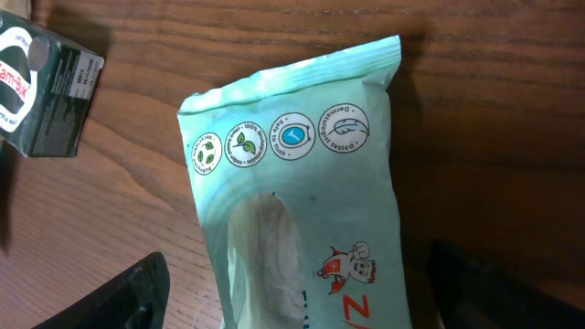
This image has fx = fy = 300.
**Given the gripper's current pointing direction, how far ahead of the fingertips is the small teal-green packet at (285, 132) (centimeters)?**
~1.3 cm

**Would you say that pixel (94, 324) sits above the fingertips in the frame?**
No

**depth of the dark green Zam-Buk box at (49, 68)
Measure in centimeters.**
~14.4 cm

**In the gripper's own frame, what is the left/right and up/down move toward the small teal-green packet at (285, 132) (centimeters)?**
Left: 0.1 cm, up: 4.3 cm

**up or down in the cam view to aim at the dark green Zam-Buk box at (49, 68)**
Up

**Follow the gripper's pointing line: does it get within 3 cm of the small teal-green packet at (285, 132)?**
No

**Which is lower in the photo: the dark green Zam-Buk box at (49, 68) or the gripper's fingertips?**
The gripper's fingertips

